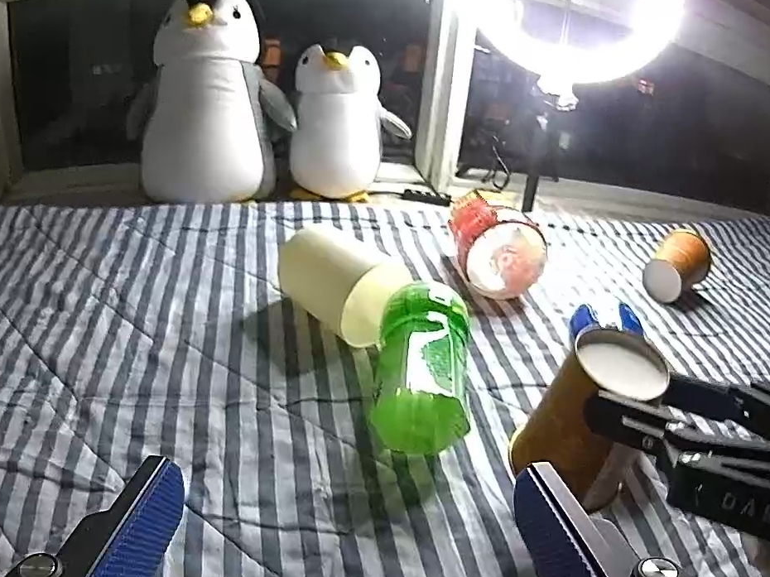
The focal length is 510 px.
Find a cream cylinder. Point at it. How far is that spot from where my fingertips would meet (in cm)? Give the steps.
Where the fingertips would meet: pixel (349, 456), depth ≈ 13.1 cm
Cream cylinder: pixel (330, 272), depth ≈ 39.1 cm
Ahead = object depth - fingertip depth = 39.1 - 13.1 = 26.0 cm
Right of the fingertips ≈ -1.5 cm
Down from the fingertips ≈ -7.3 cm
Total distance = √(ahead² + right² + down²) = √(26.0² + (-1.5)² + (-7.3)²) = 27.0 cm
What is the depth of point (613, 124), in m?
0.762
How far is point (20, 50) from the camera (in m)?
0.589
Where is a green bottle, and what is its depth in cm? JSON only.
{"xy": [418, 415], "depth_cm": 30.5}
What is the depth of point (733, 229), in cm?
68.0
